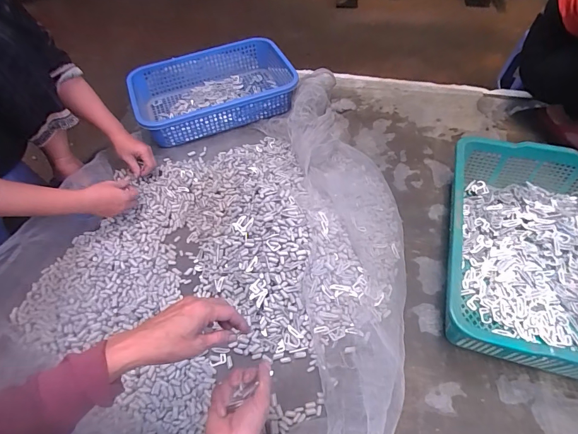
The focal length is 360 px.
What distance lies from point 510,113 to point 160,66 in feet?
3.43

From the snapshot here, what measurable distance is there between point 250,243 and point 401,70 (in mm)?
1188

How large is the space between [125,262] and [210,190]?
0.24 meters

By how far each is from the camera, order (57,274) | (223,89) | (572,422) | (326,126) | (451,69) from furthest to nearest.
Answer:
1. (451,69)
2. (223,89)
3. (326,126)
4. (57,274)
5. (572,422)

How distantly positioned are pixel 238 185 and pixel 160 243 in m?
0.22

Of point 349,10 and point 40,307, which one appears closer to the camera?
point 40,307

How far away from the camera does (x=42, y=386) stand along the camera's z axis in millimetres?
352

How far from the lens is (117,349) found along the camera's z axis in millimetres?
367

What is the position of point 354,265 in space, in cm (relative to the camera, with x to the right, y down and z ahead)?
(13.0, 9.7, 71.1)

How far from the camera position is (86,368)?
1.177 ft

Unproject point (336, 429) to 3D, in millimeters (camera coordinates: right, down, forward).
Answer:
(69, 311, 525)

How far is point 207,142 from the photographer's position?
1.00 meters

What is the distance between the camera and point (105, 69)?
5.197 feet

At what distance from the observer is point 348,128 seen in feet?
3.38

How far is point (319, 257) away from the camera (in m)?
0.69

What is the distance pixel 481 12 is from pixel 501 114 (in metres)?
1.10

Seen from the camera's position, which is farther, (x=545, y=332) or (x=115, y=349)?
(x=545, y=332)

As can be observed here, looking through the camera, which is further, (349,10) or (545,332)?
(349,10)

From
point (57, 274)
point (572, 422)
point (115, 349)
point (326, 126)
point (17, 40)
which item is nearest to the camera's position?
point (115, 349)

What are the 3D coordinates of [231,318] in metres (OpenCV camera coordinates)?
(-0.071, 0.125, 0.438)

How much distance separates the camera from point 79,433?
1.733 ft

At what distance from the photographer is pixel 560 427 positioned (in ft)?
1.88

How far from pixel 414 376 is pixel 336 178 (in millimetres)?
434
